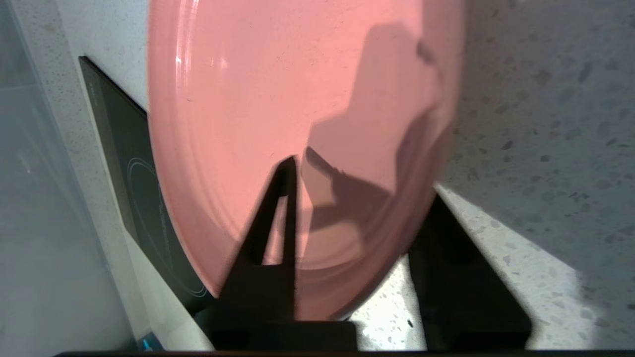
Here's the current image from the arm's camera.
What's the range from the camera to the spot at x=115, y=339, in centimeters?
about 79.6 centimeters
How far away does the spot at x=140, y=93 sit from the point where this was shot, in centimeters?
about 32.6 centimeters
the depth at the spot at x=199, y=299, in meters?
about 0.419 meters
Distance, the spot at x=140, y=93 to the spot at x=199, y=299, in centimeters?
about 26.2 centimeters
